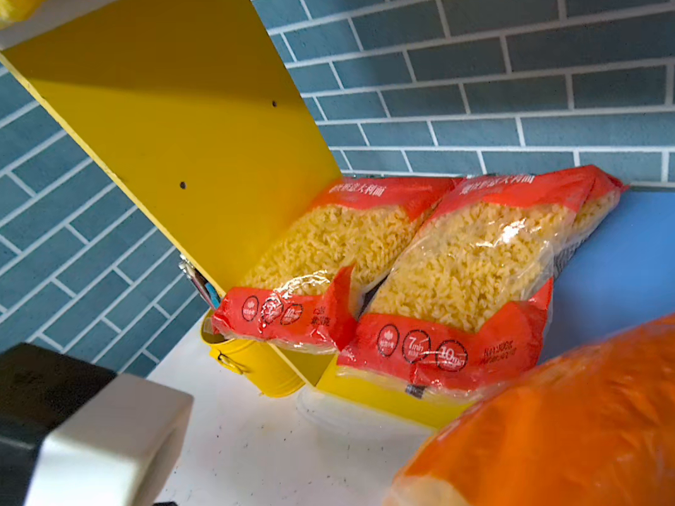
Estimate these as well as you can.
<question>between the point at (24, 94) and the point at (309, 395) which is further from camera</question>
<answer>The point at (24, 94).</answer>
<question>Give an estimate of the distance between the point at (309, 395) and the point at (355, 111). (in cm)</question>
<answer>About 36.7 centimeters.</answer>
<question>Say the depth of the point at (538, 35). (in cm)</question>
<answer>About 39.5 centimeters.</answer>
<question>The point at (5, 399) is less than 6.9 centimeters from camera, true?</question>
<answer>Nope.</answer>
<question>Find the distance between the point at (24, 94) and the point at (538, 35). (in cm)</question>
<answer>About 64.9 centimeters.</answer>
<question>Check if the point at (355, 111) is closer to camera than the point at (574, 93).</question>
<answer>Nope.</answer>
